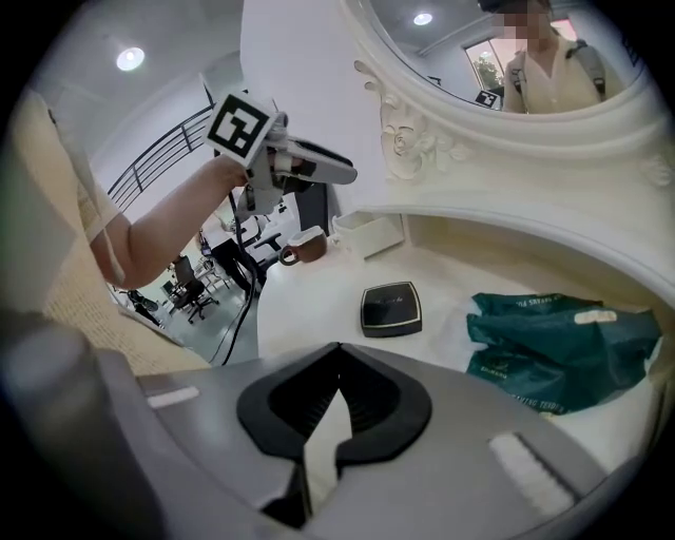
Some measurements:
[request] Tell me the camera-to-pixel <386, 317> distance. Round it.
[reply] 16 cm.
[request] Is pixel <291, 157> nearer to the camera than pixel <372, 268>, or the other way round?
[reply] Pixel <291, 157>.
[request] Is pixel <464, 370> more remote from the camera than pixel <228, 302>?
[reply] No.
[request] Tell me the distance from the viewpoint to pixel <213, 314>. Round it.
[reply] 240 cm.
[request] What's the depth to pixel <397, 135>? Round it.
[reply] 26 cm.
